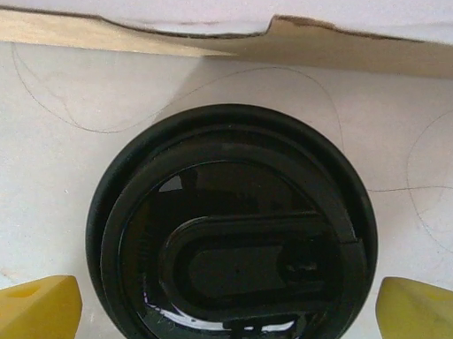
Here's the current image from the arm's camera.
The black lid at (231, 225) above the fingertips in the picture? yes
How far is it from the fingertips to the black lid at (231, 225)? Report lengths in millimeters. 19 millimeters
